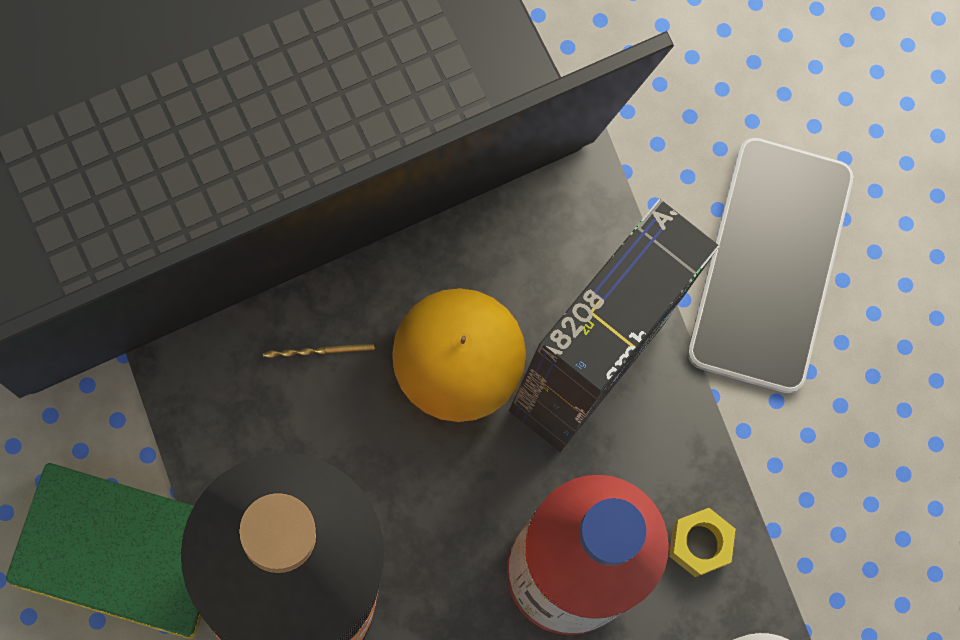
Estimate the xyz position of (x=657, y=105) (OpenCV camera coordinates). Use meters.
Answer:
(0.104, -0.126, 1.183)

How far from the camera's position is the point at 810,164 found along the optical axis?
3.844 ft

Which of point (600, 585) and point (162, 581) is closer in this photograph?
point (600, 585)

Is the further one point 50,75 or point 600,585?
point 50,75

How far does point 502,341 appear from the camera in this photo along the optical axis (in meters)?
1.080

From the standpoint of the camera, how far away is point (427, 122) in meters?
1.157

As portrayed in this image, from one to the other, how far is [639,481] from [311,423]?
0.186 metres

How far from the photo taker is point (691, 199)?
1172mm

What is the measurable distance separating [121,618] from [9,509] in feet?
0.287

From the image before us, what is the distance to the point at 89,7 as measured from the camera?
115.9 cm

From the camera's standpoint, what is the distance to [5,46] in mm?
1150

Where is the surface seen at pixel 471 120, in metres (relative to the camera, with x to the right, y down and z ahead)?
(-0.004, -0.092, 0.933)

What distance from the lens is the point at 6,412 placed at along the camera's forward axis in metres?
1.117

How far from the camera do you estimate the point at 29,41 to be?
3.779ft

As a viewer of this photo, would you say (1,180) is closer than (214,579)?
No

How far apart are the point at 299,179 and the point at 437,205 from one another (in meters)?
0.084

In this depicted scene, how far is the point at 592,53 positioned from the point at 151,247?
282 mm
